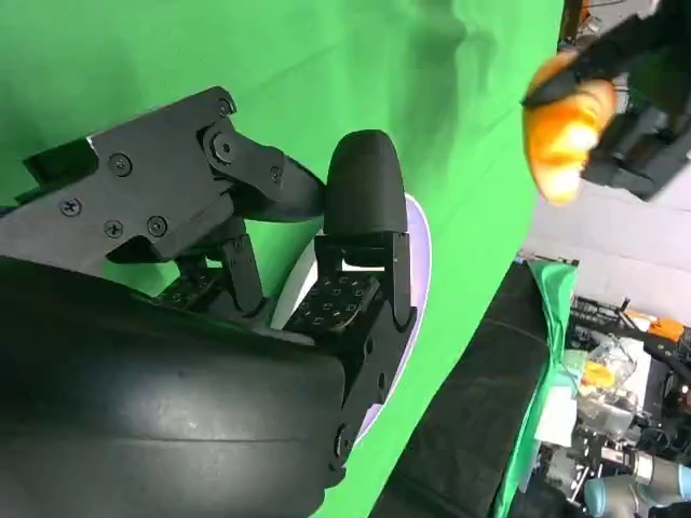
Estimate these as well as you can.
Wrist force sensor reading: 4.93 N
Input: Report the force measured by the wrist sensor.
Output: The wrist force sensor reads 4.93 N.
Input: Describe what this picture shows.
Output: A black robotic gripper is in the foreground over a pale plate on a green cloth, while another black gripper at the upper right holds an orange-brown, bread-like object, with a cluttered room in the background.
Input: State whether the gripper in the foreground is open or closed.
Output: The foreground gripper's fingertips are close together, so it looks closed or nearly closed.
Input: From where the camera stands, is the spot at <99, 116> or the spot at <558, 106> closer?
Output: The spot at <99, 116>
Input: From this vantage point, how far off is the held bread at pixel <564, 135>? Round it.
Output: About 10 inches
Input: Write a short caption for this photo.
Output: Two black robot grippers work above a green-covered table.
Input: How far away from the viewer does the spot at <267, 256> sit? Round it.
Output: About 9 inches
